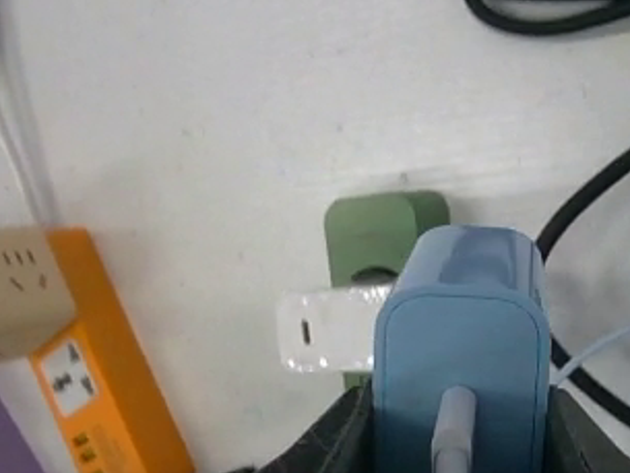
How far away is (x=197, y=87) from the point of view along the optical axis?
0.429 meters

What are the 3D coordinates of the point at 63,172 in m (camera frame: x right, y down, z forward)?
(-0.139, -0.035, 0.494)

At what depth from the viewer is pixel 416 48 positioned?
1.155 feet

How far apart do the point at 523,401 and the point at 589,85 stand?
217 millimetres

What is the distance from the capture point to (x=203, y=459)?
0.444m

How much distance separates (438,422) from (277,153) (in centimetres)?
29.6

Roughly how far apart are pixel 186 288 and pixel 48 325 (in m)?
0.069

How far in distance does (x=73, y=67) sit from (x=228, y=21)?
4.48 inches

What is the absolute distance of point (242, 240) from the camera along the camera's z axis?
417 millimetres

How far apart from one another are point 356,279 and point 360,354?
0.239 feet

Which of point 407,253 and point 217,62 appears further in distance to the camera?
point 217,62

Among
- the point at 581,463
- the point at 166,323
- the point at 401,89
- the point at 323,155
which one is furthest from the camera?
the point at 166,323

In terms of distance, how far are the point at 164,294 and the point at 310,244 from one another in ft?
0.334

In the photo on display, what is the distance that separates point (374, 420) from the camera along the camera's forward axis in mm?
127

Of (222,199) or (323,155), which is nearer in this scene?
(323,155)

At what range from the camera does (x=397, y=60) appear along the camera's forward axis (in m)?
0.358

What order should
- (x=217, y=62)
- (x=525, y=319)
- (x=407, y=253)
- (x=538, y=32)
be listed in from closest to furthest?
(x=525, y=319)
(x=538, y=32)
(x=407, y=253)
(x=217, y=62)

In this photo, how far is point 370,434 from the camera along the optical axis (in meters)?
0.122

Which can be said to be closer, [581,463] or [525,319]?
[581,463]

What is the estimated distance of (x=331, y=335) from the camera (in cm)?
28.0

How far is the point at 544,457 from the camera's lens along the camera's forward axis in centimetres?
11.8

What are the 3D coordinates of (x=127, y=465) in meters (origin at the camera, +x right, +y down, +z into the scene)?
(-0.095, 0.118, 0.433)

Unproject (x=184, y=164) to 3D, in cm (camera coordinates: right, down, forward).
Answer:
(-6.4, -3.6, 43.8)
